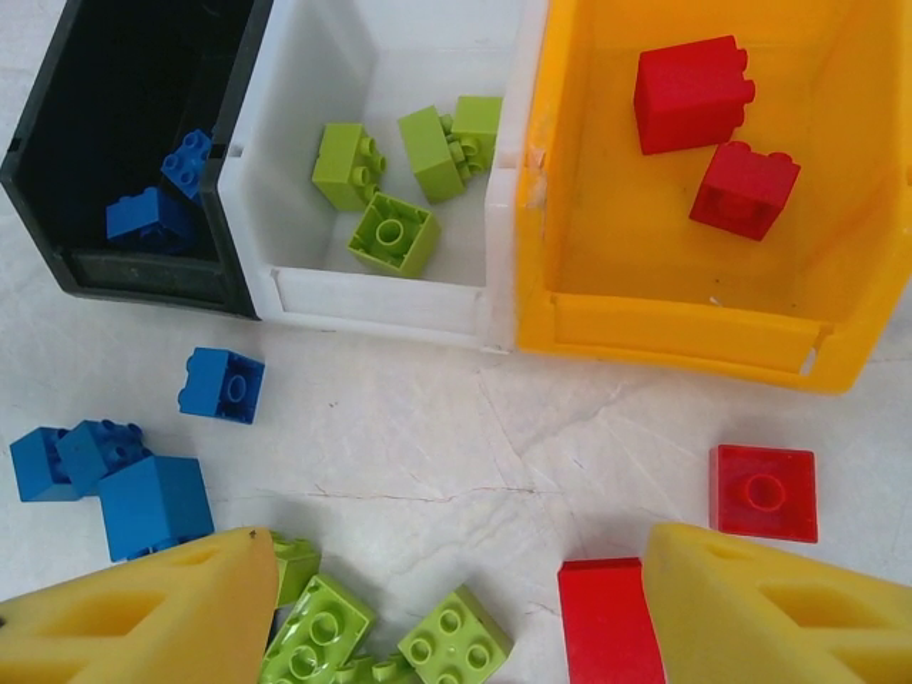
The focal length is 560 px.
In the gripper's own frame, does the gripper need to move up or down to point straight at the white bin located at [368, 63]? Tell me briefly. It's up in the gripper's frame.
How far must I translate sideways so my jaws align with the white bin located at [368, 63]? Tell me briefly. 4.8 cm to the left, more or less.
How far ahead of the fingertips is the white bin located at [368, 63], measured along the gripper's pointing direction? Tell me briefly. 27.7 cm forward.
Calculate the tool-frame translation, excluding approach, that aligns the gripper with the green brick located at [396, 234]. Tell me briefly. Slide 2.8 cm to the left and 0.1 cm up.
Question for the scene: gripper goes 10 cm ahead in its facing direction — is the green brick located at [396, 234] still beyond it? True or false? True
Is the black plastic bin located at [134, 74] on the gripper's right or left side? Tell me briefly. For the black plastic bin located at [134, 74], it's left.
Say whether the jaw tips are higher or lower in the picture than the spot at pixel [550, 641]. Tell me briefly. In the picture, the jaw tips appear higher than the spot at pixel [550, 641].
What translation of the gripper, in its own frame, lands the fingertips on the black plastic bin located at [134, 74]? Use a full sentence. Move the gripper 17.9 cm to the left, 7.1 cm up and 27.6 cm forward.
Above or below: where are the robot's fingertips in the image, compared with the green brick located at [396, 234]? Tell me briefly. In the image, the robot's fingertips are below the green brick located at [396, 234].
